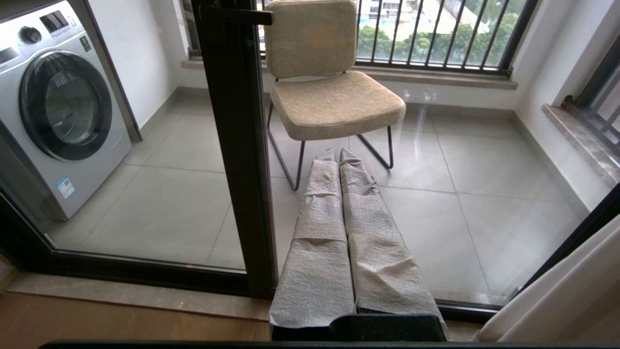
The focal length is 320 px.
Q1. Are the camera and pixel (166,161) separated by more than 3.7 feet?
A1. yes

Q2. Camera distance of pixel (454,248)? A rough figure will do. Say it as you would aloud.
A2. five feet

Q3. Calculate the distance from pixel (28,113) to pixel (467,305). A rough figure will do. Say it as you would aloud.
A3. six feet

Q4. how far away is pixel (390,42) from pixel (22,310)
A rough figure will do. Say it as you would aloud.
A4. eight feet

